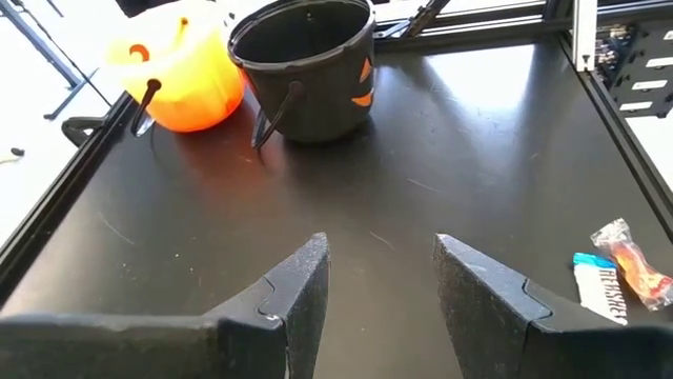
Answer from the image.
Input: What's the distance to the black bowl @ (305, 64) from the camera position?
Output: about 33.5cm
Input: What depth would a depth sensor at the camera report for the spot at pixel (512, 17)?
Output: about 54.3cm
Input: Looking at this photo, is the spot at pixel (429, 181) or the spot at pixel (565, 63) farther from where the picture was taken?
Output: the spot at pixel (565, 63)
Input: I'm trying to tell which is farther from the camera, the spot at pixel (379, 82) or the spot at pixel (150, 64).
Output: the spot at pixel (379, 82)
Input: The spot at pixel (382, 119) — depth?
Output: about 46.6cm
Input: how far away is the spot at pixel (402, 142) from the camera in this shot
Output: about 43.3cm
